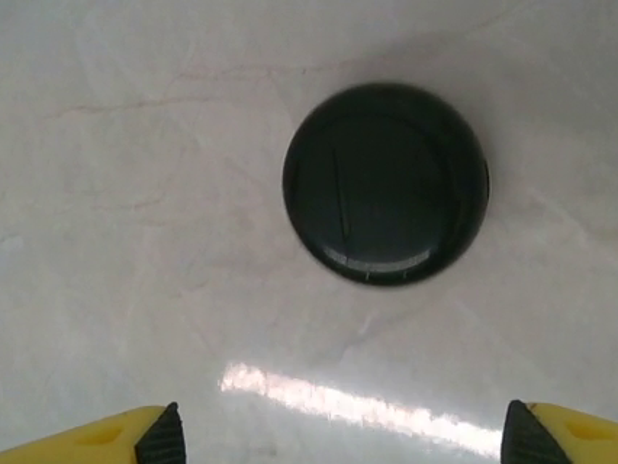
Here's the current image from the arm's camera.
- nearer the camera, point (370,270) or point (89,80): Point (370,270).
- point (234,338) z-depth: 17.9 centimeters.
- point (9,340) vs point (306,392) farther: Point (9,340).
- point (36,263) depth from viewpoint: 20.7 centimeters.
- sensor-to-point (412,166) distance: 12.5 centimeters.
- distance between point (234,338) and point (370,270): 6.2 centimeters.
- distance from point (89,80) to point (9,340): 10.8 centimeters.
